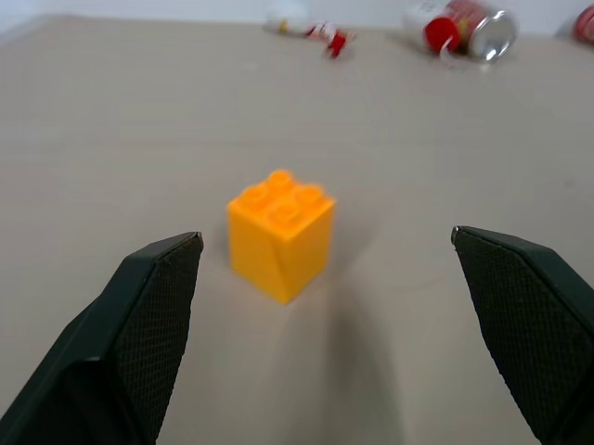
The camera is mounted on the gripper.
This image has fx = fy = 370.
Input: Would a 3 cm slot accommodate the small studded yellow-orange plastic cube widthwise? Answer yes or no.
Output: no
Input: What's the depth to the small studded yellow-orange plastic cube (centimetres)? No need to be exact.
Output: 14 cm
